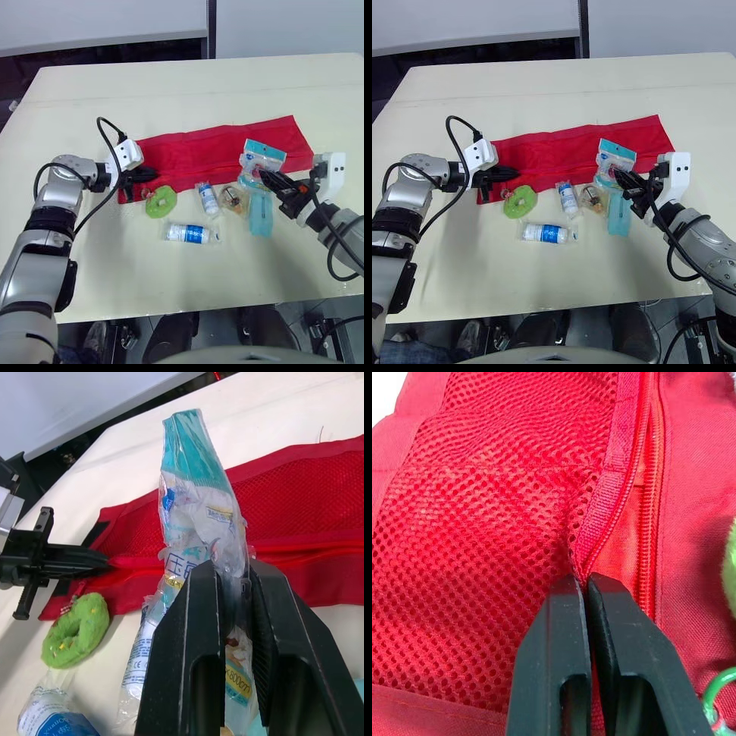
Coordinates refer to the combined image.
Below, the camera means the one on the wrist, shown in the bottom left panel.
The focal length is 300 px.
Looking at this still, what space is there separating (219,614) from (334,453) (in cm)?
24.6

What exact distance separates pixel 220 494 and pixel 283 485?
18.3 cm

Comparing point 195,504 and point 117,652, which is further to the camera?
point 117,652

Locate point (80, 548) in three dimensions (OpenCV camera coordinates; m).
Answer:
(-0.105, -0.006, 0.315)

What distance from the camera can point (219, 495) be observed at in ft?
0.303

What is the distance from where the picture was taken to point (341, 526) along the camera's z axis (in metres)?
0.195

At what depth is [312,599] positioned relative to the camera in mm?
178

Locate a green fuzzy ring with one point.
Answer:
[76,630]

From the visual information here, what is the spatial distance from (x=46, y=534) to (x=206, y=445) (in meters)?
0.261

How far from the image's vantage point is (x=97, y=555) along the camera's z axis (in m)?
0.311

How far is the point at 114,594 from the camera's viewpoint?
29.4cm

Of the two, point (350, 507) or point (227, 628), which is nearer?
point (227, 628)

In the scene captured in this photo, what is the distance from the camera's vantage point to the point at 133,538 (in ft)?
1.090

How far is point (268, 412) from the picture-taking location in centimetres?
38.5

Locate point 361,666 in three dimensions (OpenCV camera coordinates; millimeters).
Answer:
(91, 57, 144)

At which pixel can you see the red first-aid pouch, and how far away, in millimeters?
[363, 573], 169 millimeters

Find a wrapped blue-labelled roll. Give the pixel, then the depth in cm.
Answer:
[48, 714], 20.4 cm

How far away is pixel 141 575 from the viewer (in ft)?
0.947

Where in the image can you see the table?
(296, 417)

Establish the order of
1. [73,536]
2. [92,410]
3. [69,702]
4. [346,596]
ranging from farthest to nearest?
[92,410] > [73,536] > [69,702] > [346,596]

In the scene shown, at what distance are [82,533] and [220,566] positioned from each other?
39.5 centimetres

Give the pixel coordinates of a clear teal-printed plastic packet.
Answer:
(198, 486)
